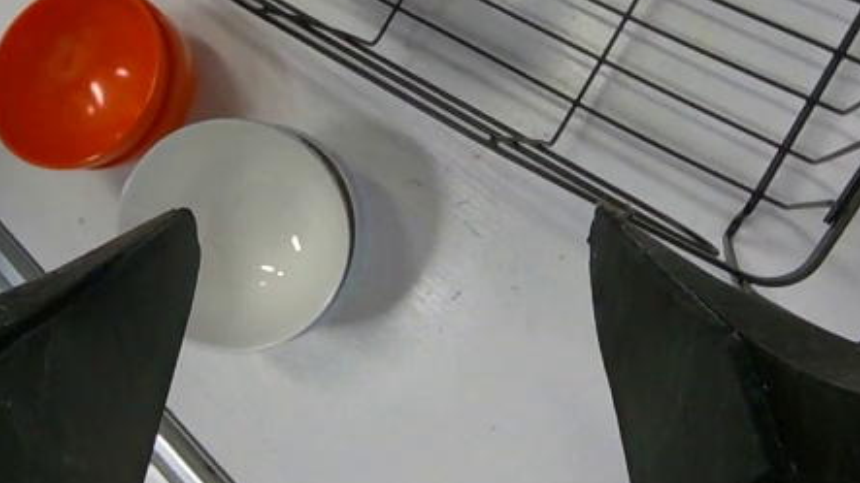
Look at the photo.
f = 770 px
Going by the picture, should the white bowl at column 266, row 196 be shifted right or left to make it less off-centre?
right
Should a person facing the camera turn left to look at the white bowl at column 266, row 196?
no
